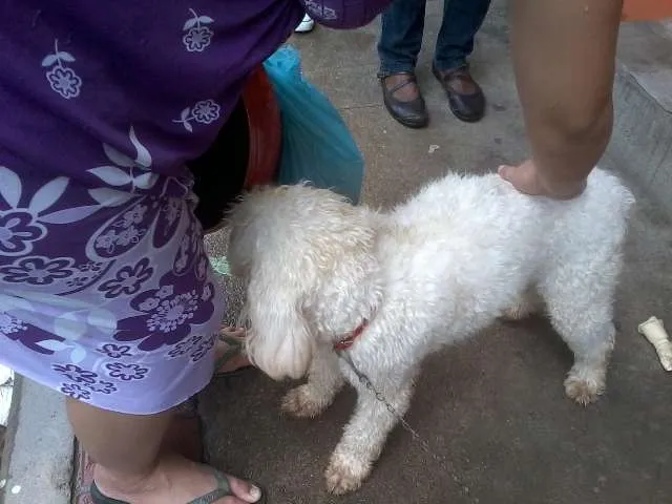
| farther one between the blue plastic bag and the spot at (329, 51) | The spot at (329, 51). |
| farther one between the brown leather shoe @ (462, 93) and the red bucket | The brown leather shoe. |
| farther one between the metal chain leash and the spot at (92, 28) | The metal chain leash. |
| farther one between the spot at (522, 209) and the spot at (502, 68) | The spot at (502, 68). |
